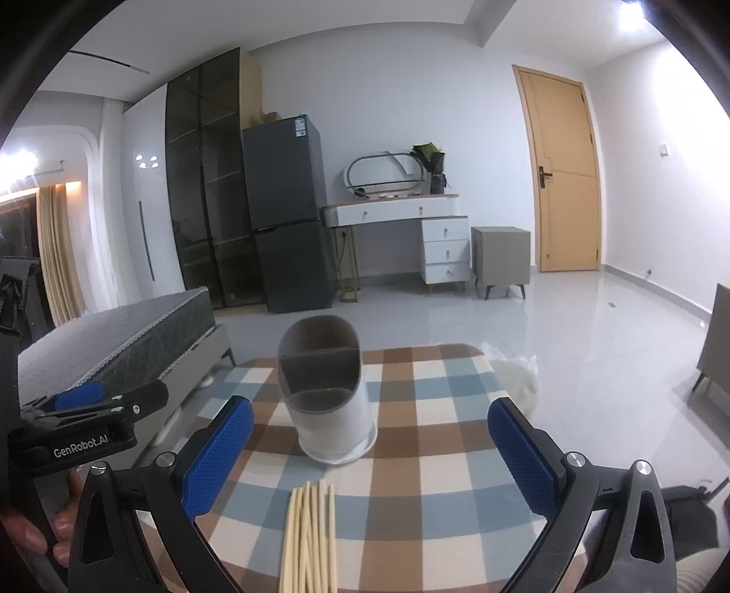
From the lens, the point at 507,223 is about 2232 millimeters away.
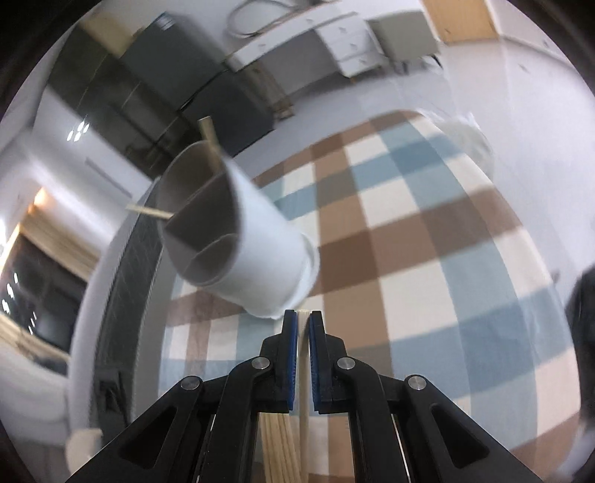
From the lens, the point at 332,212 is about 295 millimeters away.
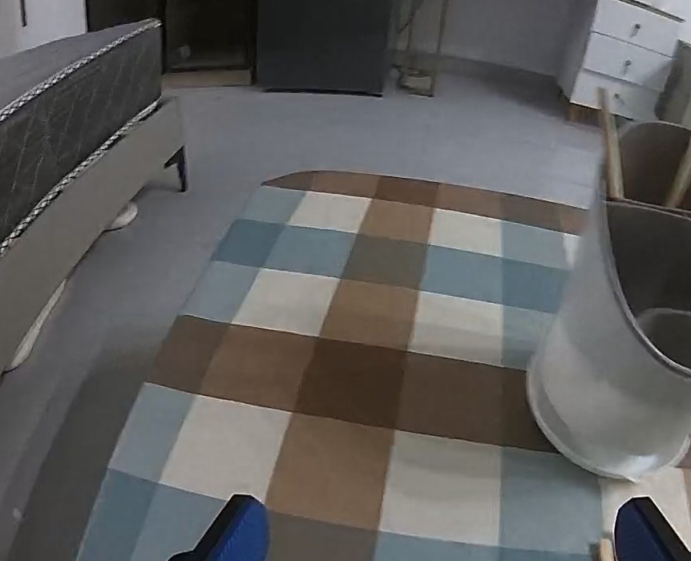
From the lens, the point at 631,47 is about 1471 millimeters away.
